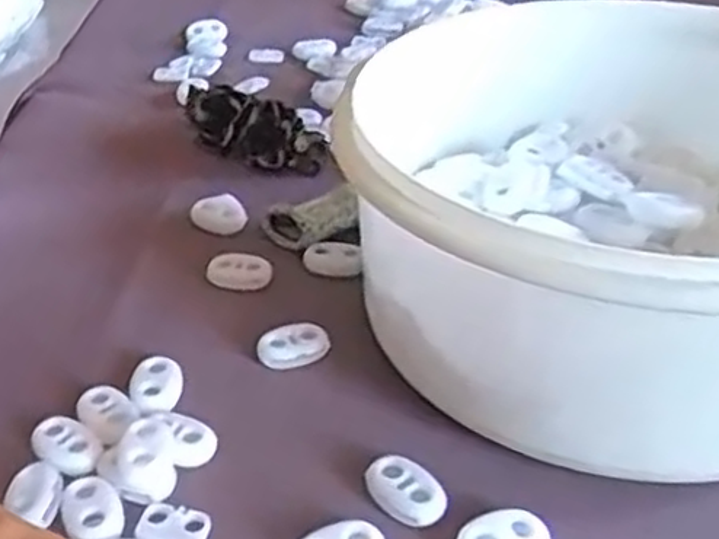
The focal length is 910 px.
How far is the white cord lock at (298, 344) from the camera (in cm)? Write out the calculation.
Endpoints: (256, 354), (330, 339)
Actual size ≈ 2.3 cm
Size in the image = √((330 - 256)² + (354 - 339)²) = 76 px
Depth = focal length × actual size / size in the image = 910 × 2.3 / 76 = 27.5 cm
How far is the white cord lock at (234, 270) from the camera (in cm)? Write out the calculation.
Endpoints: (205, 269), (272, 275)
Actual size ≈ 2.4 cm
Size in the image = √((272 - 205)² + (275 - 269)²) = 67 px
Depth = focal length × actual size / size in the image = 910 × 2.4 / 67 = 32.6 cm
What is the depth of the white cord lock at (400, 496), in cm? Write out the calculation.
Endpoints: (371, 463), (439, 520)
Actual size ≈ 2.3 cm
Size in the image = √((439 - 371)² + (520 - 463)²) = 89 px
Depth = focal length × actual size / size in the image = 910 × 2.3 / 89 = 23.5 cm
